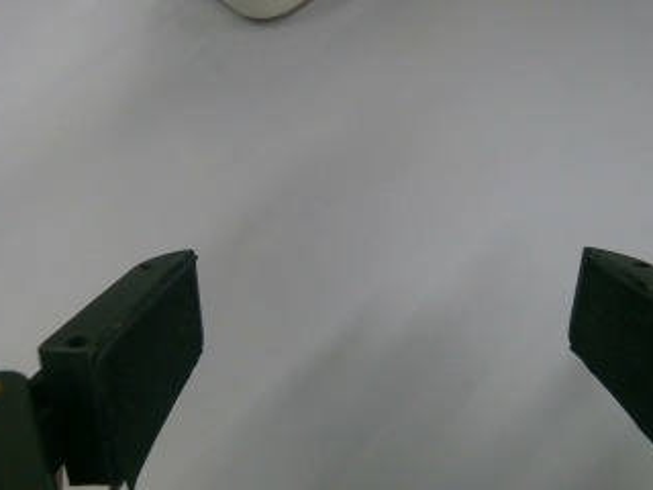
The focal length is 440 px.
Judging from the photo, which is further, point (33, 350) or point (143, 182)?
point (143, 182)

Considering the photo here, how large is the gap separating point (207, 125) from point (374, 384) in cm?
13.4

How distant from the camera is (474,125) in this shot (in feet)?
0.544

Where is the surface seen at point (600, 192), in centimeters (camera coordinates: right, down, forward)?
(9.0, -1.7, 14.2)

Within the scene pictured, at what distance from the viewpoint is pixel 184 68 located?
22.1 centimetres

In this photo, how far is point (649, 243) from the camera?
13.1cm

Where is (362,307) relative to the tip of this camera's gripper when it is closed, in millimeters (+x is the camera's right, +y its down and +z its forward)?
(-2, 13, 29)

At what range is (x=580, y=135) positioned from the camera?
0.153m

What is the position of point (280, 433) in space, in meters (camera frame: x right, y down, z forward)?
(-0.013, 0.055, 0.128)

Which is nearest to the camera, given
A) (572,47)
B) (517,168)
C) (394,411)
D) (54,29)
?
(394,411)

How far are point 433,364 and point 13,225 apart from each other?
18.5 cm

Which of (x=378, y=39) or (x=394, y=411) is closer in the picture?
(x=394, y=411)

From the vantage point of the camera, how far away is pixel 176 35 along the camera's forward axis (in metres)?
0.236

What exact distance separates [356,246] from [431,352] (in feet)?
0.144

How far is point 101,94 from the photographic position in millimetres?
226

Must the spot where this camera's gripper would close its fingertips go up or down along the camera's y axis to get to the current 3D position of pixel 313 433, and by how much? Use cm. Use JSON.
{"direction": "down", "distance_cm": 4.8}

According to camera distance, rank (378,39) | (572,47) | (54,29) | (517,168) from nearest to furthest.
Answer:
(517,168) → (572,47) → (378,39) → (54,29)

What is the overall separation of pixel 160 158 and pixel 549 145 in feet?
0.516

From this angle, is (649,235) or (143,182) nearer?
(649,235)

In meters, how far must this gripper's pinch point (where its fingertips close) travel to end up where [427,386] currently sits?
0.040

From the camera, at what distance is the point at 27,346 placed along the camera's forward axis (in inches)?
6.39

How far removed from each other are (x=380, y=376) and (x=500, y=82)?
0.124 meters

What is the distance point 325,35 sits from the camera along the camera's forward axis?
0.686 ft

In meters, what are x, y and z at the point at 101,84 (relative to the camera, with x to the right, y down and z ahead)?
(-0.116, -0.083, 0.230)

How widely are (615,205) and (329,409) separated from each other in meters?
0.111

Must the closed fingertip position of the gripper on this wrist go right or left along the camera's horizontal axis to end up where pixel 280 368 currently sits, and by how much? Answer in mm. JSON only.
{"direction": "left", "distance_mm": 28}

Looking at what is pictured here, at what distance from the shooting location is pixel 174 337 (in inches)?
3.30
